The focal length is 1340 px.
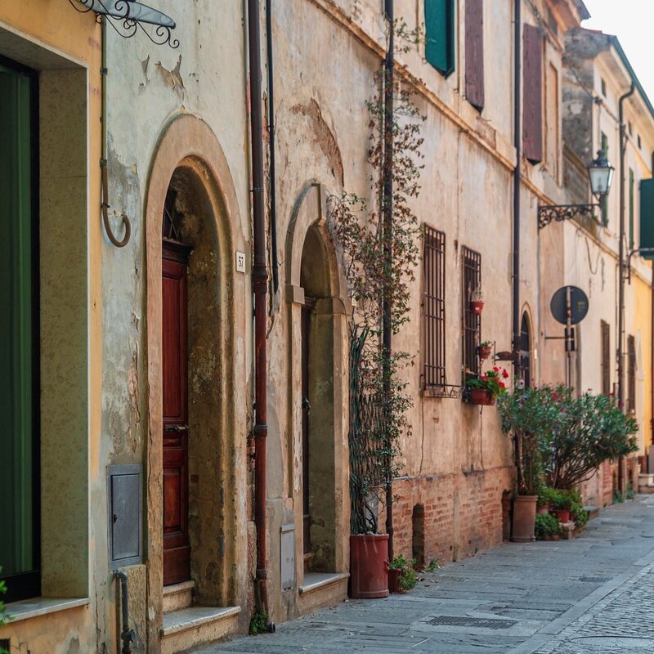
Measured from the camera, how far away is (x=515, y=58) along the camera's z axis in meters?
17.3

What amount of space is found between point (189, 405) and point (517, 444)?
865 cm

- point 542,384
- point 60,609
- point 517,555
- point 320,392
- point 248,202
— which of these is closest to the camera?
point 60,609

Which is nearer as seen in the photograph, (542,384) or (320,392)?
(320,392)

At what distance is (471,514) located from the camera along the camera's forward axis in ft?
47.7

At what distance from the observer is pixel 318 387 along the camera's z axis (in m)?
10.6

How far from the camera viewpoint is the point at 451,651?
826 centimetres

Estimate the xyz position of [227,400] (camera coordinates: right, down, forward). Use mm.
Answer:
(-629, 468, 8477)

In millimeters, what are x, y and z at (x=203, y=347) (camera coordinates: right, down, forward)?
(-784, 127, 8477)

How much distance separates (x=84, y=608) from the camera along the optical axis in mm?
6586

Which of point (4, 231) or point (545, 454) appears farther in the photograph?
point (545, 454)

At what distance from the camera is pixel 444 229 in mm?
13711

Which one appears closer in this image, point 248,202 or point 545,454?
point 248,202

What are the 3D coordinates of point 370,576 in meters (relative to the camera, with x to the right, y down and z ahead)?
(0.35, 2.00, 10.70)

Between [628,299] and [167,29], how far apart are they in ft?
71.7

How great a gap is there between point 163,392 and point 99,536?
62.6 inches

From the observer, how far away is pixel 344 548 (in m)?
10.5

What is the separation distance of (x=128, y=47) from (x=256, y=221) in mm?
2029

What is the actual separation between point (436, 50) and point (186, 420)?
6.63 metres

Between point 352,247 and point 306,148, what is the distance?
103 centimetres

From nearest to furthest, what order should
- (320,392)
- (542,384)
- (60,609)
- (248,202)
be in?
(60,609)
(248,202)
(320,392)
(542,384)

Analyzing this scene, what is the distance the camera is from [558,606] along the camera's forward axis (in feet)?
33.8

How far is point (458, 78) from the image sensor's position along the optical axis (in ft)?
47.4
